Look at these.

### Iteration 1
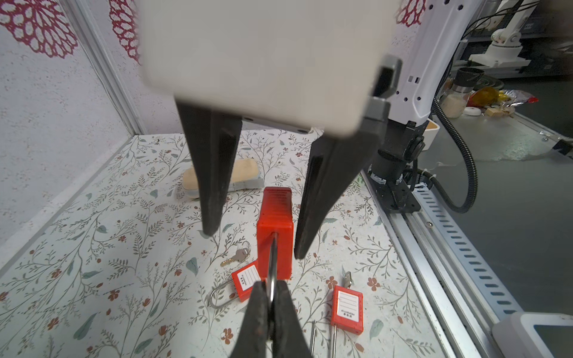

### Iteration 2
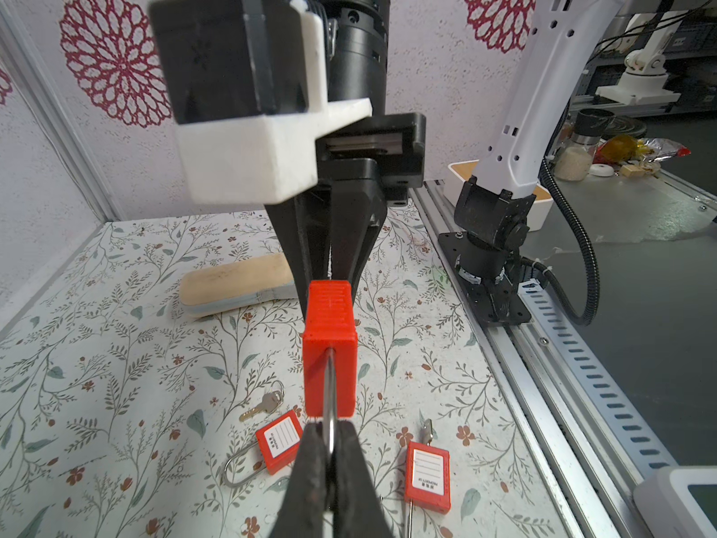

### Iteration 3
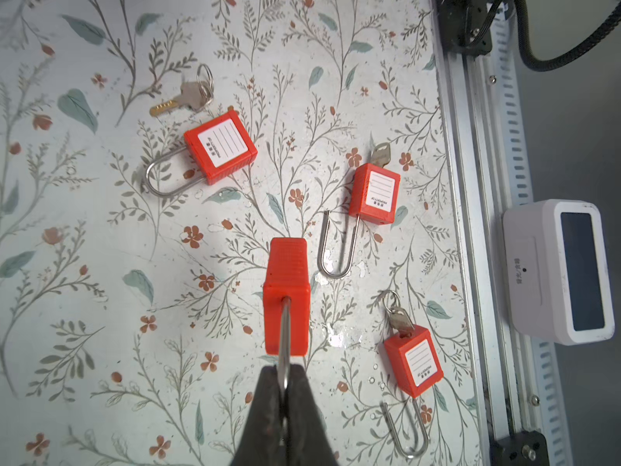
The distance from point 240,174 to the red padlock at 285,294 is 6 in.
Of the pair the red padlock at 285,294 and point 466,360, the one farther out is point 466,360.
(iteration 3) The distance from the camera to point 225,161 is 8 in.
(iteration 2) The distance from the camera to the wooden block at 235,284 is 17 in.
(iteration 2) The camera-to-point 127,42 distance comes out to 20 in.
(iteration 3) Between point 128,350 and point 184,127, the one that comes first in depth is point 128,350.
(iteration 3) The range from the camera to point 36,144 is 6 in.
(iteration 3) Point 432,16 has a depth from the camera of 13 in.
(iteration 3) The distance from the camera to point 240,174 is 9 in.
